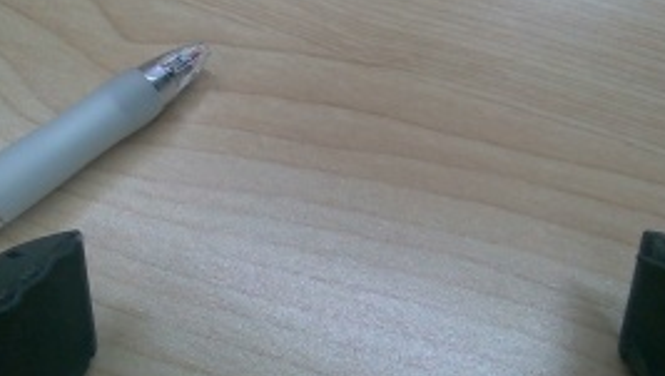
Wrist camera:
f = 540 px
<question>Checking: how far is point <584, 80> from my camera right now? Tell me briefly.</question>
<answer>Its depth is about 12.8 centimeters.</answer>
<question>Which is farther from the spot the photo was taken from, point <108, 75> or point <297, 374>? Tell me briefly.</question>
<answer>Point <108, 75>, by depth.</answer>
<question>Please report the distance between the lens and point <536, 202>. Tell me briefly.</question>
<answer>11.2 centimeters.</answer>
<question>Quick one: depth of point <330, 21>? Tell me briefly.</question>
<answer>About 13.4 centimeters.</answer>
